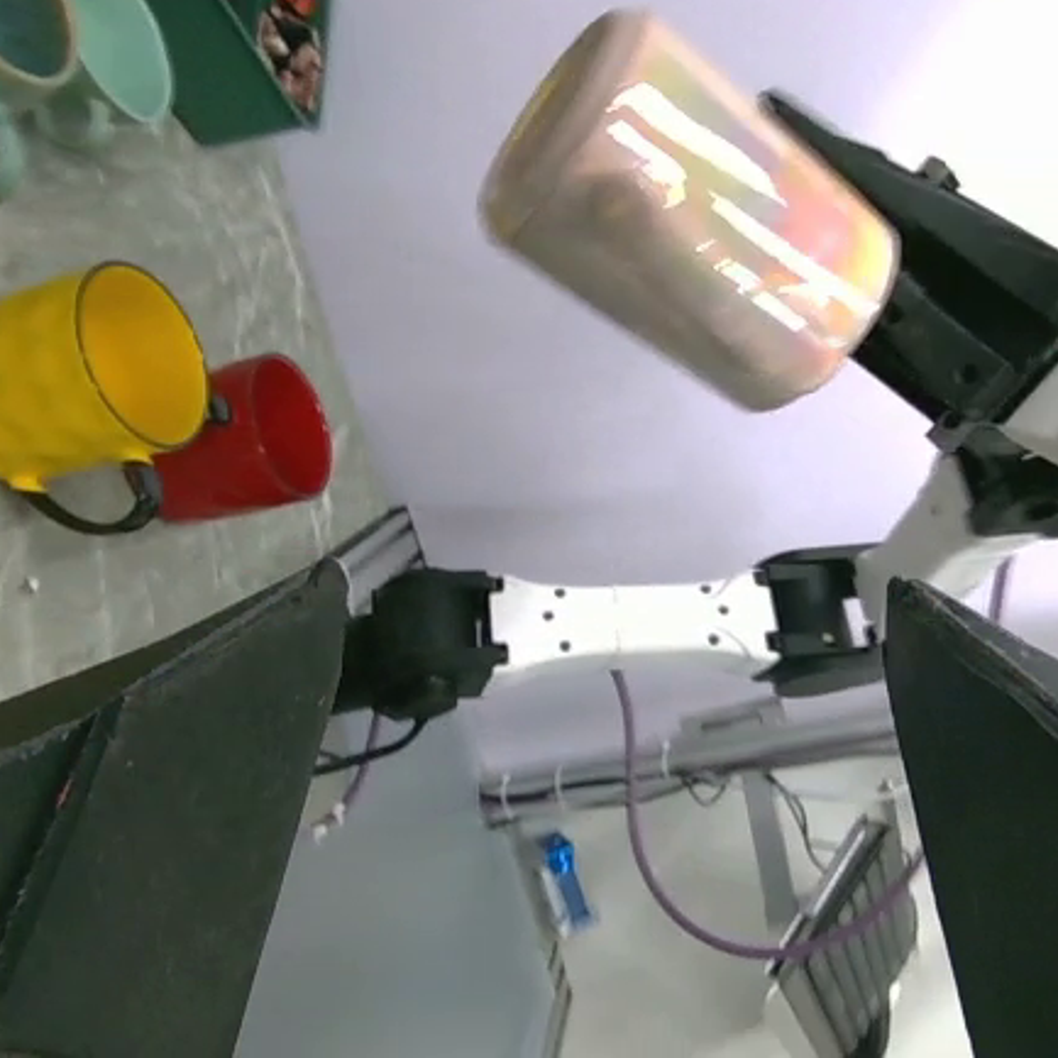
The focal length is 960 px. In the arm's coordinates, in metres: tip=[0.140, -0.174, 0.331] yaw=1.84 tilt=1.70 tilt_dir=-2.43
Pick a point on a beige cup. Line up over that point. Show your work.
Beige cup: at (643, 184)
Spot straight below the gripper: left of the picture
Error right in the picture: about -0.040 m (as if seen from straight overhead; perspective puts the point's pixel right of the landing spot)
Error up in the picture: about 0.147 m
Picture right, in the arm's axes = (cos(yaw), sin(yaw)) = (cos(1.84), sin(1.84)) = (-0.266, 0.964)
Picture up, in the arm's axes = (-sin(yaw), cos(yaw)) = (-0.964, -0.266)
Move = error right * picture right + error up * picture up = -0.040 * (-0.266, 0.964) + 0.147 * (-0.964, -0.266) = (-0.131, -0.078) m
New position = tip + move = (0.140, -0.174) + (-0.131, -0.078) = (0.009, -0.252) m
Distance to move = sqrt((-0.131)^2 + (-0.078)^2) = 0.152 m
Lined up before the move (within 0.02 m)? 0.152 >= 0.02, so no
